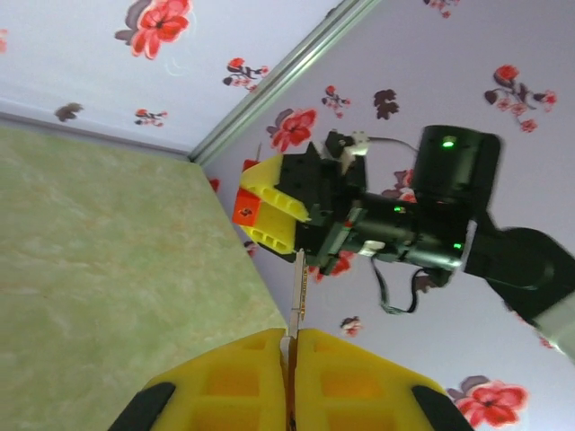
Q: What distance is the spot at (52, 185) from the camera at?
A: 47.0 cm
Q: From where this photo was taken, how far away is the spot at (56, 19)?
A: 42.5 cm
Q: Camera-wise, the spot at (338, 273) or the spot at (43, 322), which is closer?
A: the spot at (43, 322)
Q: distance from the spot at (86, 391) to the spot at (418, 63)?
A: 68.9 cm
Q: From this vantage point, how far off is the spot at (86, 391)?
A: 35.6 cm
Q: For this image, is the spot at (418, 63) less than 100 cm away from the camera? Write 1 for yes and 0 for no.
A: 1
